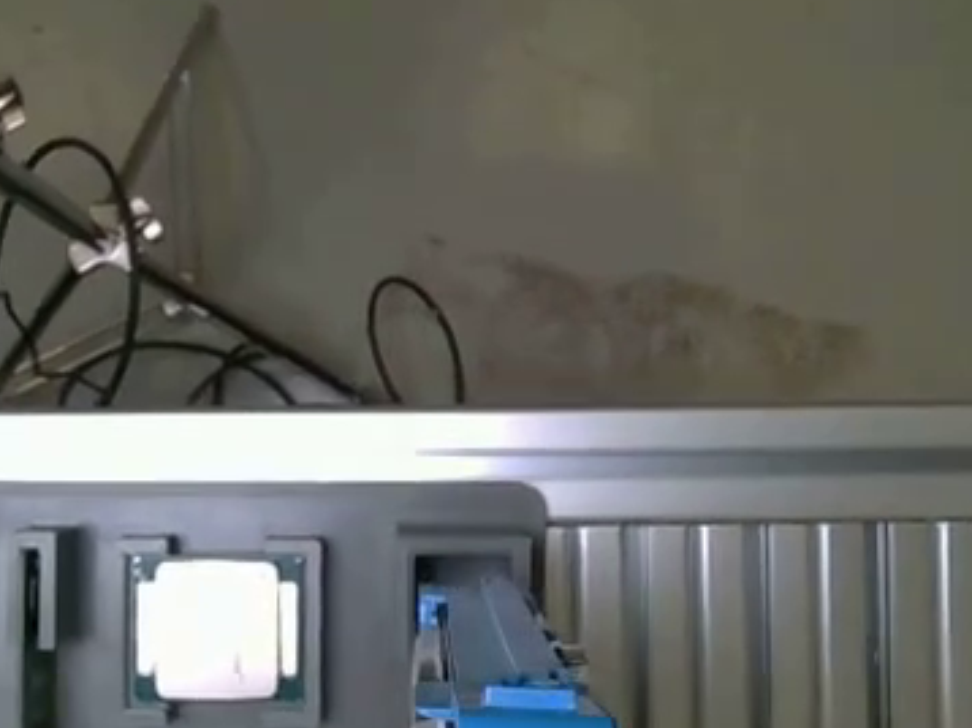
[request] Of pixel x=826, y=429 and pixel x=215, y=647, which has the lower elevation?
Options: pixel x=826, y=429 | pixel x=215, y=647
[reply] pixel x=826, y=429
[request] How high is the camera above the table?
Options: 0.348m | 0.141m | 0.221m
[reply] 0.348m
